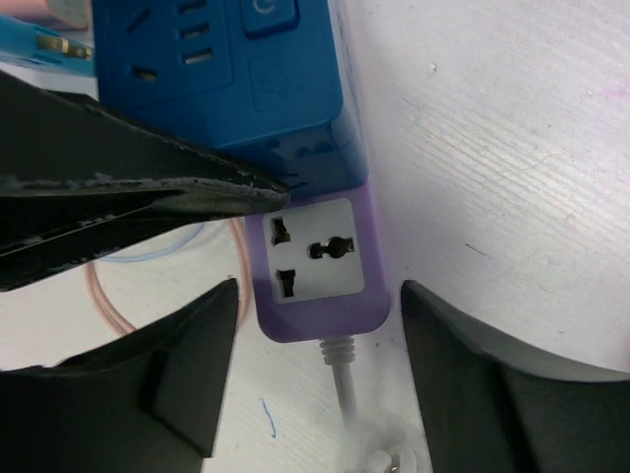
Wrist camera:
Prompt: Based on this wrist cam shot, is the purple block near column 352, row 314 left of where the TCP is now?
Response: nope

